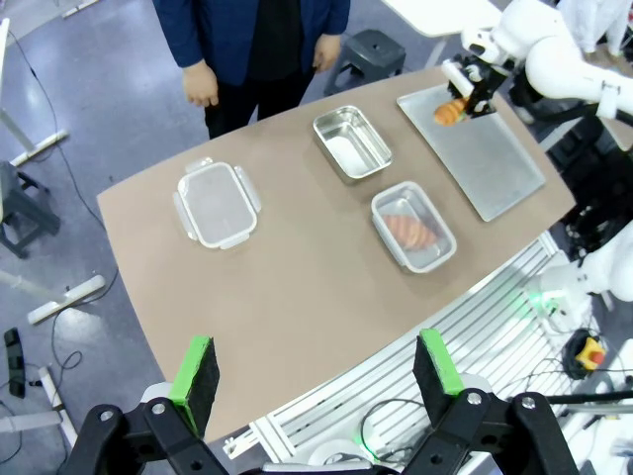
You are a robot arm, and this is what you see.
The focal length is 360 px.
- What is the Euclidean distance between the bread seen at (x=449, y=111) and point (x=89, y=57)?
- 2.55 m
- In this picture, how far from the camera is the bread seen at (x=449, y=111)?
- 0.70 m
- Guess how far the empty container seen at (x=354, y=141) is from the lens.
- 0.86 m
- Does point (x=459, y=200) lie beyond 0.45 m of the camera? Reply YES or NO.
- YES
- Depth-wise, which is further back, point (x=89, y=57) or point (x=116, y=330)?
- point (x=89, y=57)
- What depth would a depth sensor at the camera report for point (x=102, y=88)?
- 1.90 m
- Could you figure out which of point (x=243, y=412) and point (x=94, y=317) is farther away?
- point (x=94, y=317)
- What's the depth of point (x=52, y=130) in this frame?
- 1.76 m
